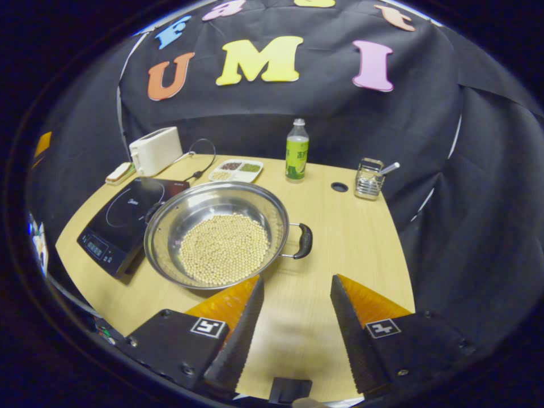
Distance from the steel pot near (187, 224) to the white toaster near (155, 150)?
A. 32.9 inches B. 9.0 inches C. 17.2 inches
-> C. 17.2 inches
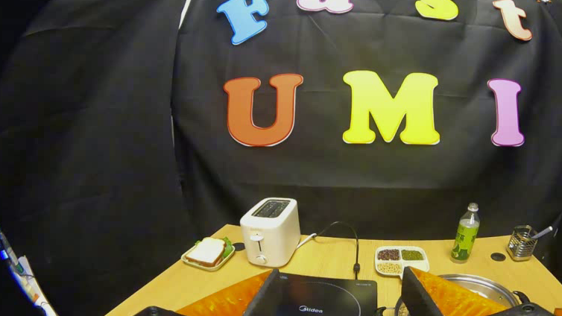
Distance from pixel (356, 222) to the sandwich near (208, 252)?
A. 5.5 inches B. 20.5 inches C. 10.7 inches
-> B. 20.5 inches
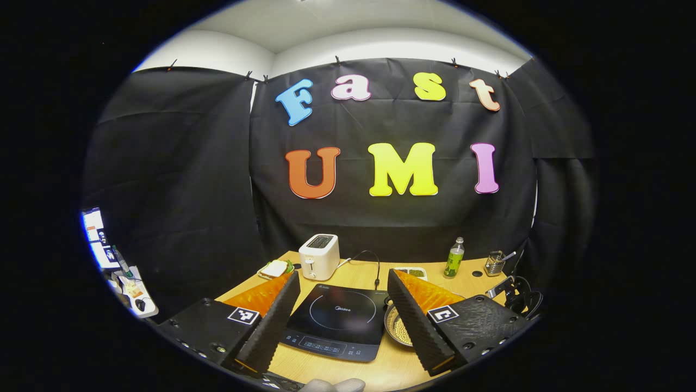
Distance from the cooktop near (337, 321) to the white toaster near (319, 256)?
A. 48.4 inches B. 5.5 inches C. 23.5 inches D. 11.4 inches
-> D. 11.4 inches
